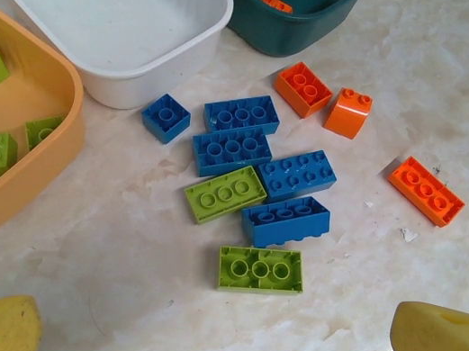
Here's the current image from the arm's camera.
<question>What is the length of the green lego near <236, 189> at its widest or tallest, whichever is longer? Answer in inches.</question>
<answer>It measures roughly 2.4 in.</answer>
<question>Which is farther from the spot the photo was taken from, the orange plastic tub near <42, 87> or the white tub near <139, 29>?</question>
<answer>It's the white tub.</answer>
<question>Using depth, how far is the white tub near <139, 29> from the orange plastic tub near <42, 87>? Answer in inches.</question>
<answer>They're about 4.8 in apart.</answer>
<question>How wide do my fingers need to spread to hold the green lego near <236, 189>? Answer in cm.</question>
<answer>Maybe 3.2 cm.</answer>
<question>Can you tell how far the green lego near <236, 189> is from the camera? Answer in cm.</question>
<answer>The green lego near <236, 189> sits about 29.9 cm away.</answer>
